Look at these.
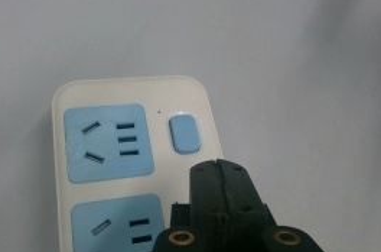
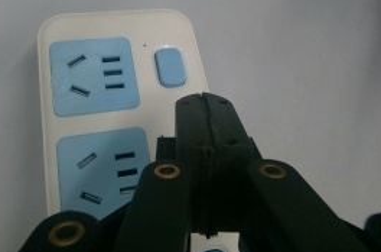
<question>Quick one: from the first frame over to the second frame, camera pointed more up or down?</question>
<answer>Down.</answer>
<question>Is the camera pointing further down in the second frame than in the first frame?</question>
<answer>Yes.</answer>
